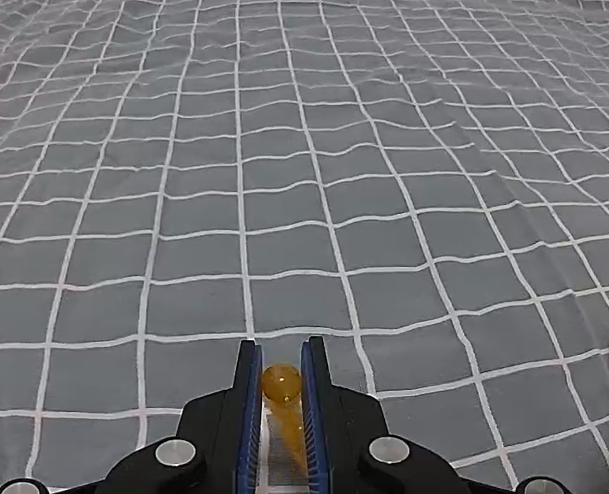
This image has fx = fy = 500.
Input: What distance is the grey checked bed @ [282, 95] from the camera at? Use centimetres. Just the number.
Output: 40
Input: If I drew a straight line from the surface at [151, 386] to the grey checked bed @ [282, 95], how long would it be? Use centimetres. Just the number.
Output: 27
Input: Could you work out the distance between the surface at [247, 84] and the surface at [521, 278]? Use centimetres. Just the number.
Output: 28
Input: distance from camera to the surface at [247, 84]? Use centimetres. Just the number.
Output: 41
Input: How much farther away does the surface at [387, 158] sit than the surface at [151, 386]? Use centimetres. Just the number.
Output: 13
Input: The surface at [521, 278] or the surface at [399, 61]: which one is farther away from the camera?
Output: surface at [399, 61]
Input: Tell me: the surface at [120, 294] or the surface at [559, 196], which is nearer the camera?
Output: surface at [120, 294]
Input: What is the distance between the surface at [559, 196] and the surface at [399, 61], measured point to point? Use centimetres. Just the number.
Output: 23
